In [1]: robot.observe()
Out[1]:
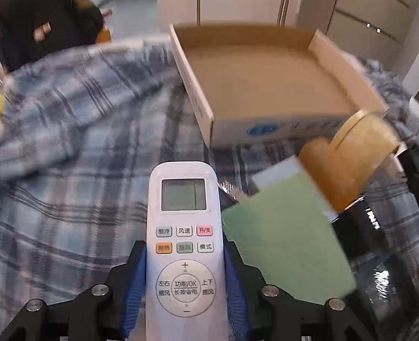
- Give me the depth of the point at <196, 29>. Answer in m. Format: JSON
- {"result_m": 0.266}
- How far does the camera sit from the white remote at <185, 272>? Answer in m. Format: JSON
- {"result_m": 0.099}
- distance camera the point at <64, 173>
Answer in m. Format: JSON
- {"result_m": 0.179}
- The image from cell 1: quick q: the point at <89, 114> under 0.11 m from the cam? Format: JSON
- {"result": false}
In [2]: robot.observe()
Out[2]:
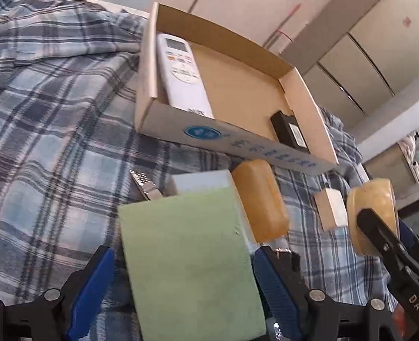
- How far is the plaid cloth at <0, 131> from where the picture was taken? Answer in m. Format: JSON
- {"result_m": 0.106}
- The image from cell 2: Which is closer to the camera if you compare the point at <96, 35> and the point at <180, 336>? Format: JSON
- {"result": "point at <180, 336>"}
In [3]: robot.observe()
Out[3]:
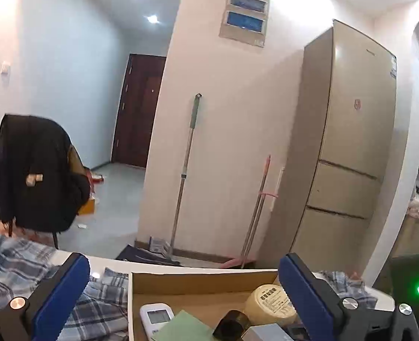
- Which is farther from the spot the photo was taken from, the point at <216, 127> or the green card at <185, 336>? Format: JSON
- {"result": "point at <216, 127>"}
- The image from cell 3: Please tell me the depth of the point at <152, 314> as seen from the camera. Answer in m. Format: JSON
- {"result_m": 0.223}
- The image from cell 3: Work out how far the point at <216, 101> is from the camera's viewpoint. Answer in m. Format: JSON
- {"result_m": 1.477}
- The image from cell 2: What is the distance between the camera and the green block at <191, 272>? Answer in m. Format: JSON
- {"result_m": 0.113}
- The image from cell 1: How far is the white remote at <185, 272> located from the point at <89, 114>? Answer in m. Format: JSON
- {"result_m": 0.196}
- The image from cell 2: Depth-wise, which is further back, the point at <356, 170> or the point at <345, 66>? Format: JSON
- {"result": "point at <345, 66>"}
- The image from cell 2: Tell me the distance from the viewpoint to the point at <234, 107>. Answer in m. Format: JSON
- {"result_m": 0.250}
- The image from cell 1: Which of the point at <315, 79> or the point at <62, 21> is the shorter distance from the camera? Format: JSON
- {"result": "point at <315, 79>"}
